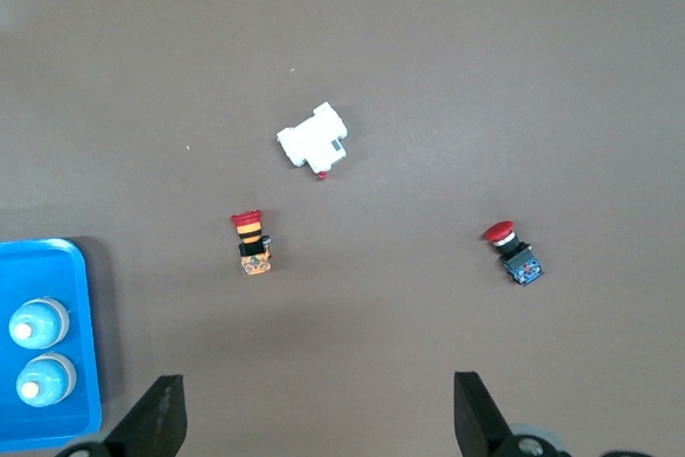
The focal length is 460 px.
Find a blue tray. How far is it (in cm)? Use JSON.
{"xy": [8, 272], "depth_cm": 59.2}
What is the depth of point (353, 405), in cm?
59.7
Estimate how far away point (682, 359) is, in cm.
59.1
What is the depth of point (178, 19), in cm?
57.9
